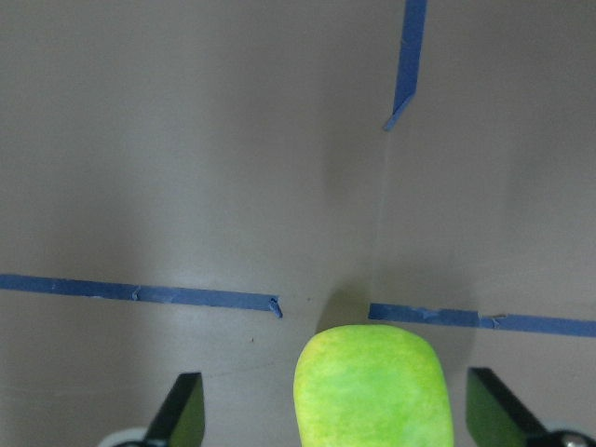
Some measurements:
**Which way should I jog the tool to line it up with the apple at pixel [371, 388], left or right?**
right

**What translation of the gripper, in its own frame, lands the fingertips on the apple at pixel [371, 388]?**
right: 0.020 m, down: 0.021 m and forward: 0.034 m

